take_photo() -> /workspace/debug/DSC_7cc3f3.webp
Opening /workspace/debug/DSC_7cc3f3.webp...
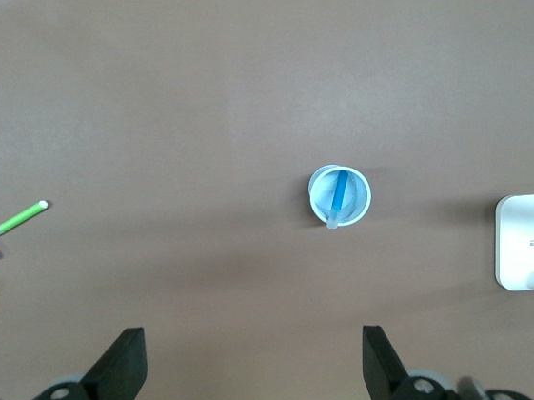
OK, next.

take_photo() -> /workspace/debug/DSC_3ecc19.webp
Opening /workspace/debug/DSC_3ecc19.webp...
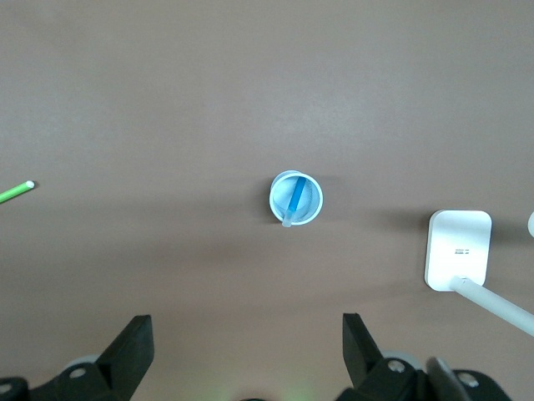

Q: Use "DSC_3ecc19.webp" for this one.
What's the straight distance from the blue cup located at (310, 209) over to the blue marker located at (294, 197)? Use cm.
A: Just about 5.0 centimeters.
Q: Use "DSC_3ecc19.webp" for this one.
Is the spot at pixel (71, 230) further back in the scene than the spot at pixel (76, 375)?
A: yes
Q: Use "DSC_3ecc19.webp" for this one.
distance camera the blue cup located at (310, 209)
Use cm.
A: 57.7 centimeters or so.
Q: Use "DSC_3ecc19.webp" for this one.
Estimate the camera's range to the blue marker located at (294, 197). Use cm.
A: That's 61.4 centimeters.
